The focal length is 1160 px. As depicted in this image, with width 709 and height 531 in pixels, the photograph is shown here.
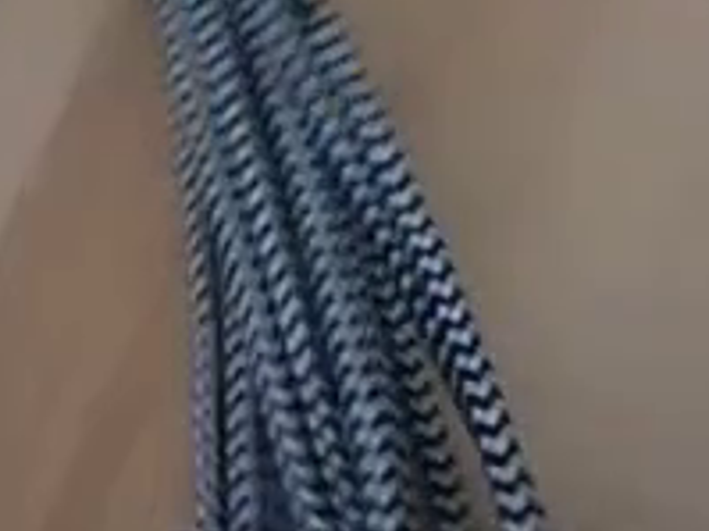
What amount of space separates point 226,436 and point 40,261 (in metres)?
0.037

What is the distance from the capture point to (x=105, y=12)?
5.70 inches

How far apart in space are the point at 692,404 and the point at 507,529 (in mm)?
31

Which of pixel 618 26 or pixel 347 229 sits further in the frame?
pixel 618 26

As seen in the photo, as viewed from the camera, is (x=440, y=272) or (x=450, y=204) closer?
(x=440, y=272)

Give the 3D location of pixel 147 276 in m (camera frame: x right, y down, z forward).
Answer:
(-0.023, 0.001, 0.130)

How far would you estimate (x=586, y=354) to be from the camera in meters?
0.124

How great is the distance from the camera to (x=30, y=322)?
0.132 metres

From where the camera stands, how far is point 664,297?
125 millimetres

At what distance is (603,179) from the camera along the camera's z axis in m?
0.132

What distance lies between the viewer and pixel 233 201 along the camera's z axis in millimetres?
119

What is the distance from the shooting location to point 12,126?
14.3 centimetres

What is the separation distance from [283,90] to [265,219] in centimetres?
1.4

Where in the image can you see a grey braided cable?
[347,432]

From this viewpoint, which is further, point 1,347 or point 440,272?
point 1,347

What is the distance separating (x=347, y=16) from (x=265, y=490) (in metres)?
0.061

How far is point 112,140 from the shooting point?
13.8 centimetres

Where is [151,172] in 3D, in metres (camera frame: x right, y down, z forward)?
(-0.023, -0.010, 0.135)
